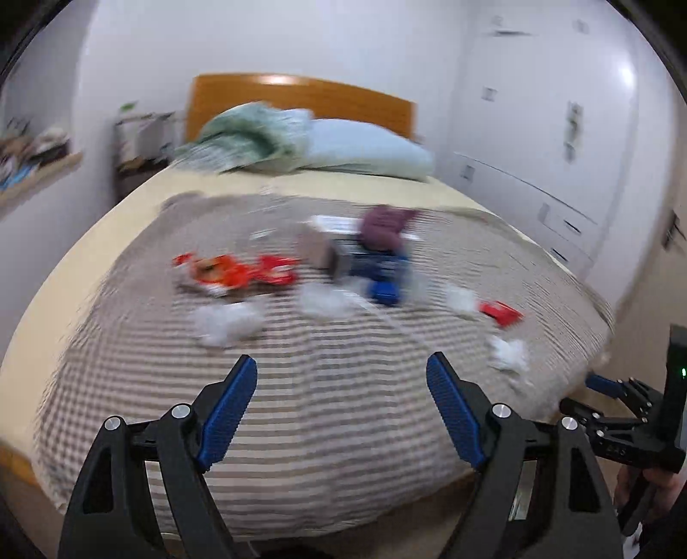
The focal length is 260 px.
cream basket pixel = No cream basket in this image.
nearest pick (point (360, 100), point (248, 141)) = point (248, 141)
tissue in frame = True.
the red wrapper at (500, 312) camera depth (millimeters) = 402
